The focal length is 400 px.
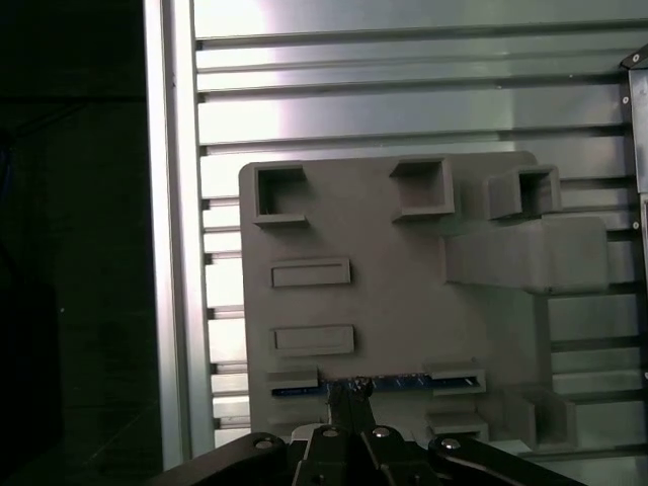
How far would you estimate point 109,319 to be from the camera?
1096mm

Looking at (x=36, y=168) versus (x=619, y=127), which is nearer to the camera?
(x=619, y=127)

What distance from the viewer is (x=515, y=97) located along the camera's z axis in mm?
297

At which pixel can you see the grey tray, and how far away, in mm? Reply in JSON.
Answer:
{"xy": [405, 293], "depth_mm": 285}

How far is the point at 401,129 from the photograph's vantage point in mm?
296

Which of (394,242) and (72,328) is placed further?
(72,328)

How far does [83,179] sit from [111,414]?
654mm

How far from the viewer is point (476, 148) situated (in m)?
0.30

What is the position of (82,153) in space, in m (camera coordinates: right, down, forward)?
(-0.677, -0.263, 1.112)

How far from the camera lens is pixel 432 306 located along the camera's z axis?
28.5cm

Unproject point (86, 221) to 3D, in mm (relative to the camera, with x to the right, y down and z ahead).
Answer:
(-661, -72, 1106)

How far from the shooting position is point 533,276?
15.2 cm

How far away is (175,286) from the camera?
29.0 centimetres

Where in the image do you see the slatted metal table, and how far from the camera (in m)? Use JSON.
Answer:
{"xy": [405, 101], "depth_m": 0.296}

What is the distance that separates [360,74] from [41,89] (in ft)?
3.97

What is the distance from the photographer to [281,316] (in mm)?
283

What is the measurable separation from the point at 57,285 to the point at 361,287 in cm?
112.2

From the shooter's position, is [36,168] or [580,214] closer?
[580,214]

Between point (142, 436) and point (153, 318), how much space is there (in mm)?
325
